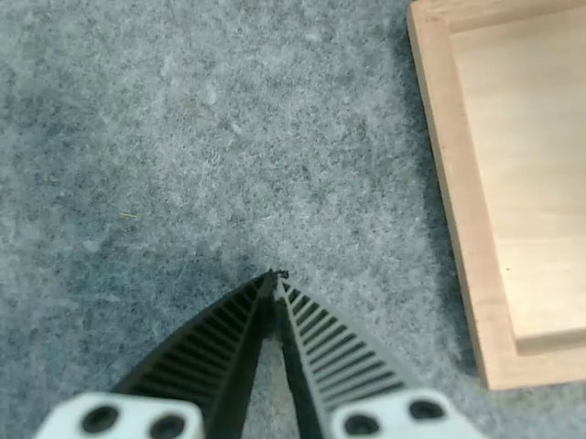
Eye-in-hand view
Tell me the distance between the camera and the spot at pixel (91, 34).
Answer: 15.3 cm
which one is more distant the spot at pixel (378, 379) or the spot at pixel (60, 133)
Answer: The spot at pixel (60, 133)
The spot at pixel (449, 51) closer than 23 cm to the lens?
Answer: Yep
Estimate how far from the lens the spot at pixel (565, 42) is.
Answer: 12.9 cm
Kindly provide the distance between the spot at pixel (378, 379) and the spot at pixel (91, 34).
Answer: 15.3 cm
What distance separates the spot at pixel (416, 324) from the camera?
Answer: 12.9 cm
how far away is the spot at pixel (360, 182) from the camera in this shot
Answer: 13.5 cm
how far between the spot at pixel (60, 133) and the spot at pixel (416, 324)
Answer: 13.9 cm
